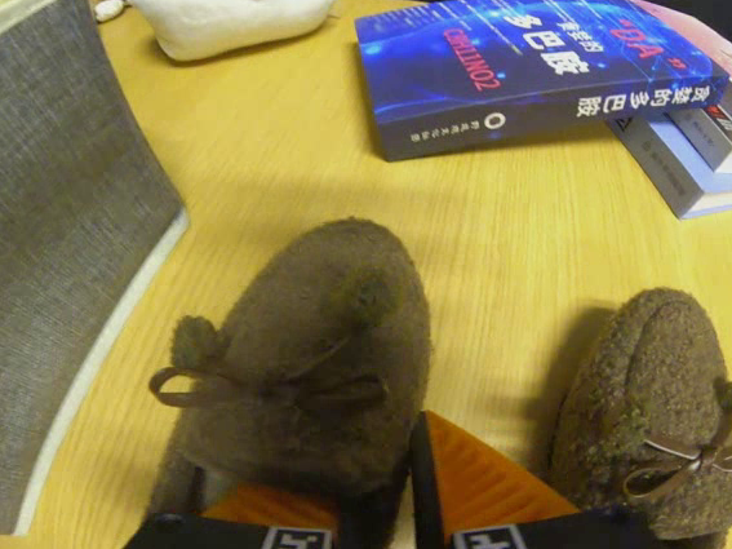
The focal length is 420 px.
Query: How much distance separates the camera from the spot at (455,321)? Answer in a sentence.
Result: In this image, the depth of the spot at (455,321) is roughly 21.0 centimeters.
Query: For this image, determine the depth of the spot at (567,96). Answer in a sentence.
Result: Along the camera's viewing axis, the spot at (567,96) is 21.8 centimeters out.
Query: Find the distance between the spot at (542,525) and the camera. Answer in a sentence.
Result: The range from the camera to the spot at (542,525) is 6.6 centimeters.
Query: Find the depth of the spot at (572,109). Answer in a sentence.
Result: Judging by eye, the spot at (572,109) is 22.8 centimeters from the camera.
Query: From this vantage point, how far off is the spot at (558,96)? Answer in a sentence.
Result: Measured from the camera, the spot at (558,96) is 21.9 centimeters away.
